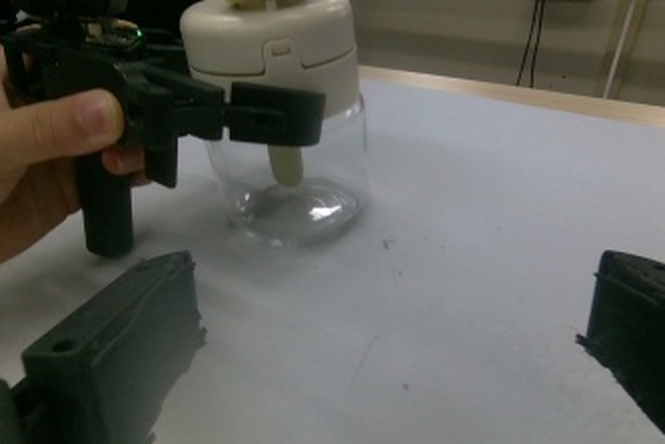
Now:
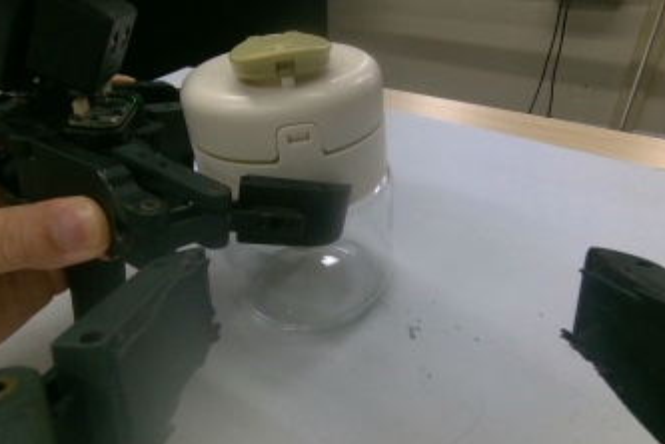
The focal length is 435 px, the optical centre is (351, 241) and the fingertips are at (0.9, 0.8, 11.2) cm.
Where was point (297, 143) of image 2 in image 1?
[280, 57]
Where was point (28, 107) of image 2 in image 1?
[51, 29]
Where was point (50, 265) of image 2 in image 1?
[76, 150]
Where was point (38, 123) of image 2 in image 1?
[61, 39]
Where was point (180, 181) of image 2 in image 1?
[181, 81]
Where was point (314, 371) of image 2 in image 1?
[299, 273]
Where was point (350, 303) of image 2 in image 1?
[330, 222]
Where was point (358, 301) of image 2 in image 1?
[337, 220]
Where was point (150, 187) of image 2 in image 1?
[156, 82]
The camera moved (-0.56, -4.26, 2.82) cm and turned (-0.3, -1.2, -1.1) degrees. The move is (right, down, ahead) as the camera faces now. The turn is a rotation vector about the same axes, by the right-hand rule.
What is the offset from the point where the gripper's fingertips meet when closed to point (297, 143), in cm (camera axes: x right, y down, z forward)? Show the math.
Same point in image 1: (280, 57)
Lens distortion: small
With the camera's turn undone = (280, 57) rotated by (0.3, 1.2, 1.1) degrees = (293, 54)
Disparity in y = 54 - 143 = -89 px
Pixels from centre = 54 - 241 = -187 px
Depth = (focal length * move down - pixels from centre * move ahead) / disparity = (435 * (-4.26) - (-187) * 2.82) / (-89) = (-1853.1 - (-527.34)) / (-89) = -1325.76 / (-89) = 14.9 cm
Right of the camera = (x - centre x) * depth / focal length = (297 - 351) * 14.9 / 435 = -1.8 cm
Down from the camera = (y - centre y) * depth / focal length = (143 - 241) * 14.9 / 435 = -3.4 cm
Offset = (right, down, depth) - fingertips = (-1.8, -3.4, 14.9) - (0.9, 0.8, 11.2) = (-2.7, -4.2, 3.7) cm
Is that point where the fingertips would close? no
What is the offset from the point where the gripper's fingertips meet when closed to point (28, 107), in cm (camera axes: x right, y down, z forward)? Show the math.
Same point in image 1: (51, 29)
Lens distortion: small
With the camera's turn undone = (51, 29) rotated by (0.3, 1.2, 1.1) degrees = (68, 24)
Disparity in y = 24 - 107 = -83 px
Pixels from centre = 24 - 241 = -217 px
Depth = (focal length * move down - pixels from centre * move ahead) / disparity = (435 * (-4.26) - (-217) * 2.82) / (-83) = (-1853.1 - (-611.94)) / (-83) = -1241.16 / (-83) = 15.0 cm
Right of the camera = (x - centre x) * depth / focal length = (28 - 351) * 15.0 / 435 = -11.1 cm
Down from the camera = (y - centre y) * depth / focal length = (107 - 241) * 15.0 / 435 = -4.6 cm
Offset = (right, down, depth) - fingertips = (-11.1, -4.6, 15.0) - (0.9, 0.8, 11.2) = (-12.0, -5.4, 3.8) cm
Is that point where the fingertips would close? no
